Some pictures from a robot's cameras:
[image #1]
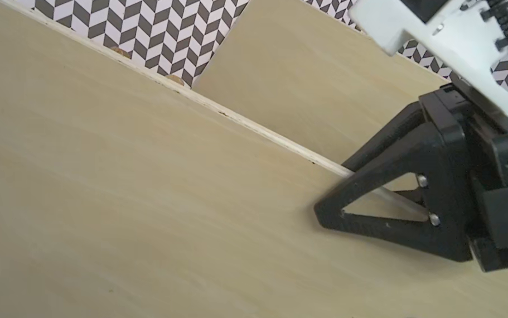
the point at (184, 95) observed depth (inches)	8
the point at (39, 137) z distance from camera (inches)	10
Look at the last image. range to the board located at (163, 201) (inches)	10
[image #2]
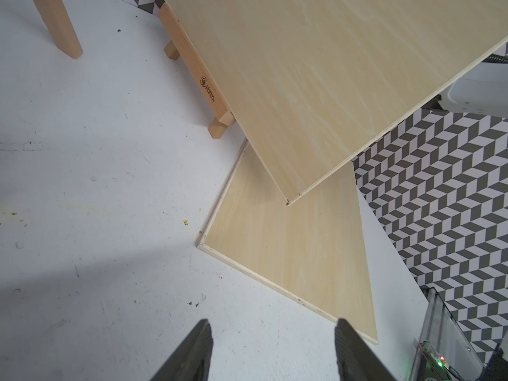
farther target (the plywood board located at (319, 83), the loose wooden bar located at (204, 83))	loose wooden bar
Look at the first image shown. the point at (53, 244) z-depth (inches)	11
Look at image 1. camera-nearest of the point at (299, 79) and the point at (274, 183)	point at (274, 183)
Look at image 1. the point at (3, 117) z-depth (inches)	10
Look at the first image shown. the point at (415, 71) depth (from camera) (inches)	17
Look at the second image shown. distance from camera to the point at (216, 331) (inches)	8
